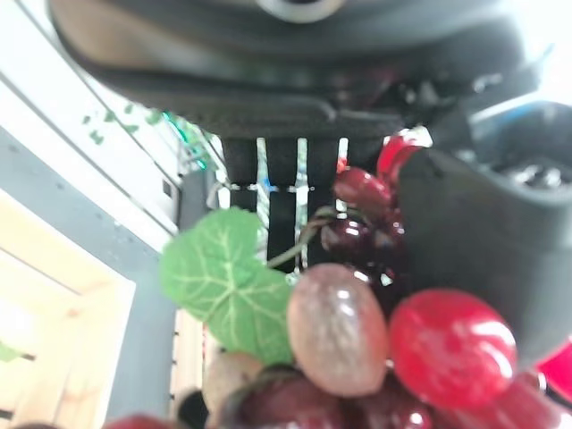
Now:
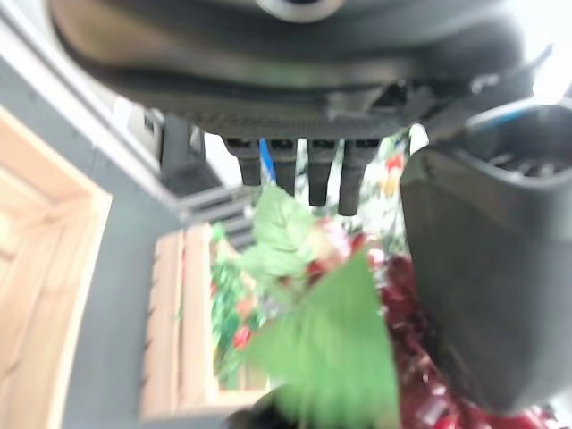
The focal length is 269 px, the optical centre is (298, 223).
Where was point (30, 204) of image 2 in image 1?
[55, 299]
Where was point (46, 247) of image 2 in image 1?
[69, 343]
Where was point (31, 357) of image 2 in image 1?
out of view
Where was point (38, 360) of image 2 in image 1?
out of view
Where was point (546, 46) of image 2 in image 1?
on the gripper
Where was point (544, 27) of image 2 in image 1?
on the gripper
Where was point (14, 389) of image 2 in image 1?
out of view
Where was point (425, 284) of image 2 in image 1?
on the gripper
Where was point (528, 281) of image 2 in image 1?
on the gripper
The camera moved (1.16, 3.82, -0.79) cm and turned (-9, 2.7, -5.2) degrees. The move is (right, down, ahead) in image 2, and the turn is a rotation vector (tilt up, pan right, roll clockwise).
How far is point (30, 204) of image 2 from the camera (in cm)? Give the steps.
Match in image 1: (55, 299)
Lens distortion: small
Without the rotation = (55, 299) rotated by (9, -2.7, 5.2) degrees = (34, 234)
Disparity in y = 234 - 204 = 30 px
Pixels from centre = 234 - 223 = 11 px
Depth = (focal length × move down - pixels from centre × move ahead) / disparity = (269 × 3.82 - 11 × (-0.79)) / 30 = (1027.58 - (-8.69)) / 30 = 1036.27 / 30 = 34.5 cm
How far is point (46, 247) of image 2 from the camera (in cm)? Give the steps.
Match in image 1: (69, 343)
Lens distortion: small
Without the rotation = (69, 343) rotated by (9, -2.7, 5.2) degrees = (51, 278)
Disparity in y = 278 - 247 = 31 px
Pixels from centre = 278 - 223 = 55 px
Depth = (focal length × move down - pixels from centre × move ahead) / disparity = (269 × 3.82 - 55 × (-0.79)) / 31 = (1027.58 - (-43.45)) / 31 = 1071.03 / 31 = 34.5 cm
